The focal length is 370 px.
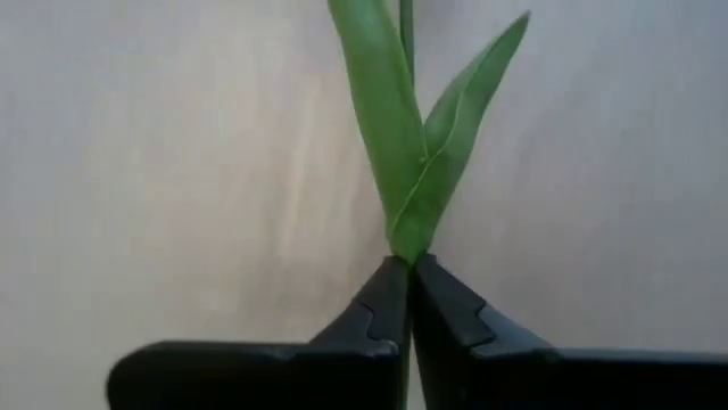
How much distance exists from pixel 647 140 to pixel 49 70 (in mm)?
261

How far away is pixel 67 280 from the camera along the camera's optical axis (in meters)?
0.15

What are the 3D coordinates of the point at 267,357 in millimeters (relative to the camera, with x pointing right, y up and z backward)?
(-9, -14, -35)

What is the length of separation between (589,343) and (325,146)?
12.9 cm

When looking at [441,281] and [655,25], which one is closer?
[441,281]

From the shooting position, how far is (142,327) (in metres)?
0.15

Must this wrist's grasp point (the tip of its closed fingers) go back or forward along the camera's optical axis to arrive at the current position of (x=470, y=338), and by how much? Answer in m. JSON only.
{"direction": "back", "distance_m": 0.050}

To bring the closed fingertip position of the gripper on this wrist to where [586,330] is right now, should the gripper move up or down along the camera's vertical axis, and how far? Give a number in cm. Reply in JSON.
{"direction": "down", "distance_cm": 2.8}

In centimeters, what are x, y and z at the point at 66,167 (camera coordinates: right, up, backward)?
(-13.1, 1.8, -15.9)

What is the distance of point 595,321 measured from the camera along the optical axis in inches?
5.54

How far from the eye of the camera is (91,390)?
5.77 inches

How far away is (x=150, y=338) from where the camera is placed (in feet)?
0.48

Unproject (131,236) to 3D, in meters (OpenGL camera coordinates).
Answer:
(-0.099, -0.012, -0.154)

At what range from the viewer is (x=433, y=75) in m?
0.15

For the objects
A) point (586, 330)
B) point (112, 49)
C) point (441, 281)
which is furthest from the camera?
point (112, 49)

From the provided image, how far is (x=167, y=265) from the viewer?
15.1cm

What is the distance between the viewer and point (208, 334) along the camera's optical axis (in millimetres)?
147

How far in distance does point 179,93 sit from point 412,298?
0.14 meters

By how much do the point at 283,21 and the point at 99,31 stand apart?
85 mm

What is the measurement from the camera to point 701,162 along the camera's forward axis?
146 millimetres

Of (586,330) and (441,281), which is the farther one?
(586,330)

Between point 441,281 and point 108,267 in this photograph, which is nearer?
point 441,281

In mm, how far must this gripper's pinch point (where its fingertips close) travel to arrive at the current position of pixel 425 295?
32

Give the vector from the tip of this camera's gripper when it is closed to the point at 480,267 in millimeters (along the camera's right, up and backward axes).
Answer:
(35, -4, -36)

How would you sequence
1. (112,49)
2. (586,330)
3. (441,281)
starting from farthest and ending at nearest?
(112,49)
(586,330)
(441,281)

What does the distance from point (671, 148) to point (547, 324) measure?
8.7 cm

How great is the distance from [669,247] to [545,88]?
8.0cm
